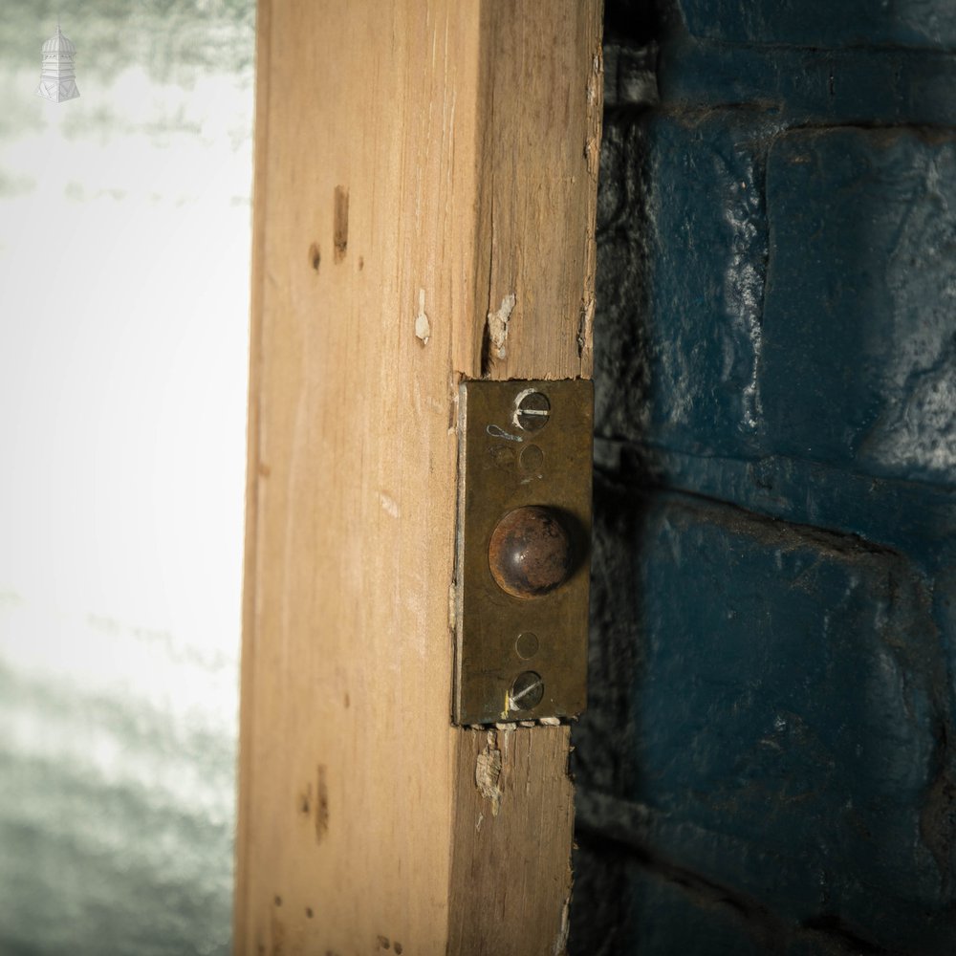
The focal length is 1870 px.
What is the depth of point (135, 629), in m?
0.43
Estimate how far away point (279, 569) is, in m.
0.41
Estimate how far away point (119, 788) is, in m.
0.44
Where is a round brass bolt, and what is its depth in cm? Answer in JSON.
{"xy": [530, 552], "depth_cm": 34.6}
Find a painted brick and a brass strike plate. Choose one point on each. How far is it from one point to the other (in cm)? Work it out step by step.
Painted brick: at (687, 289), depth ≈ 41.1 cm
Brass strike plate: at (522, 549), depth ≈ 34.6 cm
Gap in the image plane ≈ 6.7 cm
Depth gap = 41.1 − 34.6 = 6.5 cm
Distance = √(gap in the image plane² + depth gap²) = √(6.7² + 6.5²) = 9.3 cm
